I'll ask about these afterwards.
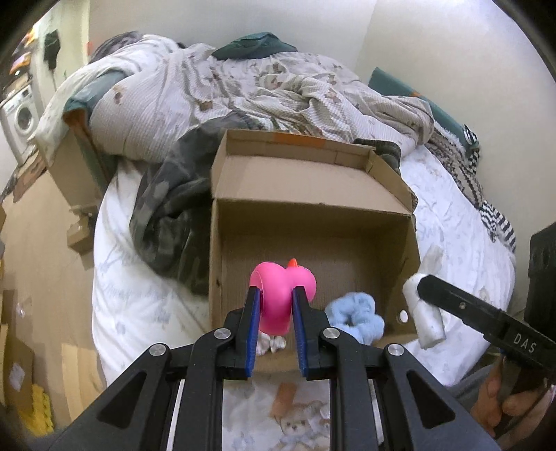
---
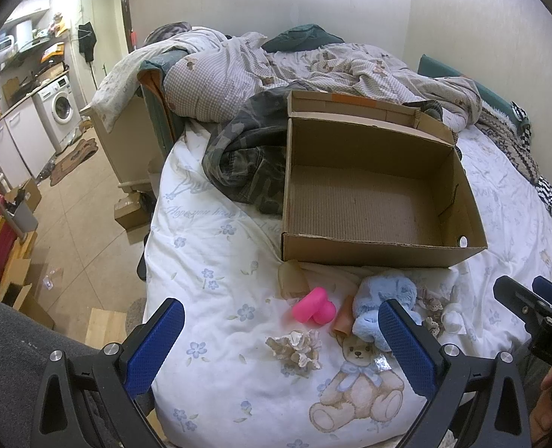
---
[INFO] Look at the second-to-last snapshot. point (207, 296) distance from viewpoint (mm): 292
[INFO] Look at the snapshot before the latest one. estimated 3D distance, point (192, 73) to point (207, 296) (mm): 655
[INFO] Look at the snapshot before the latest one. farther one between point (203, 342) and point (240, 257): point (240, 257)
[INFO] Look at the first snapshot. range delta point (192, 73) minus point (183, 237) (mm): 210
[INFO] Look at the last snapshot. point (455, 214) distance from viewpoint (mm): 288
